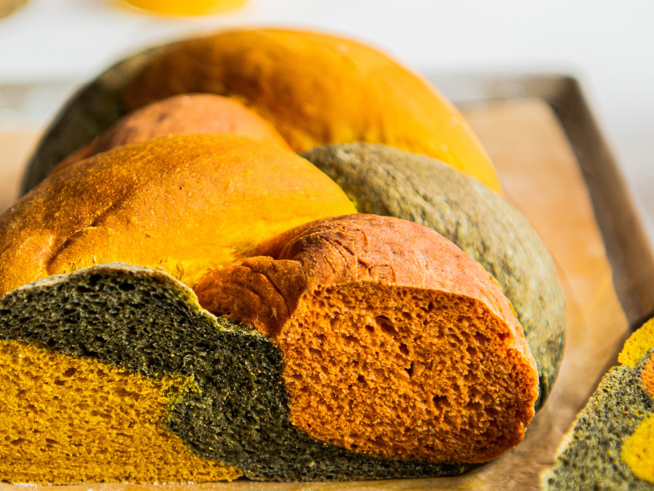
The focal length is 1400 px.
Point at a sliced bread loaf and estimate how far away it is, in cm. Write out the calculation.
Pixel: (277, 93)
Endpoints: (82, 89), (456, 109)
Size in pixels = √((456 - 82)² + (109 - 89)²) = 375 px
Actual size ≈ 14.0 cm
Distance from the camera = focal length · actual size / size in pixels = 1400 · 14.0 / 375 = 52.3 cm
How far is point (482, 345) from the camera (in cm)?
41.7
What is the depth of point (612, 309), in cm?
52.5
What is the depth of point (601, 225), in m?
0.578
